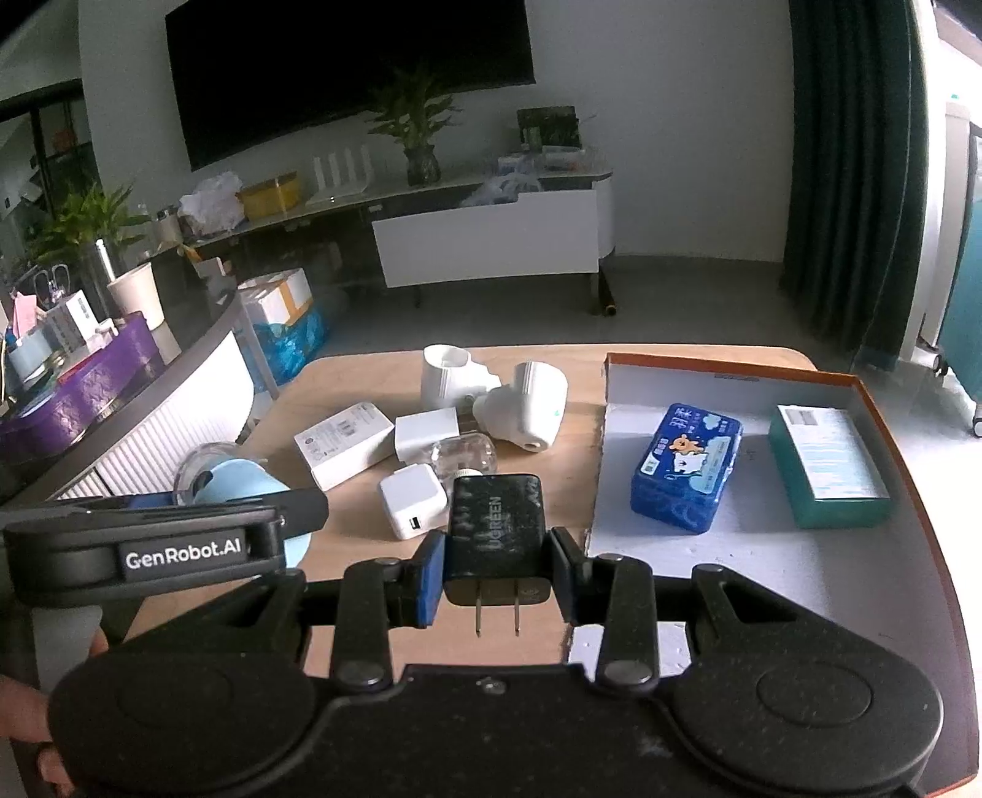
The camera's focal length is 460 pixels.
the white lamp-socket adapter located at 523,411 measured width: 6 centimeters.
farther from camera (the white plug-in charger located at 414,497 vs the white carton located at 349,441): The white carton.
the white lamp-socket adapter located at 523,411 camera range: 32 centimeters.
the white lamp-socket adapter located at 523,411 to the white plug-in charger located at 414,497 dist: 10 centimeters.
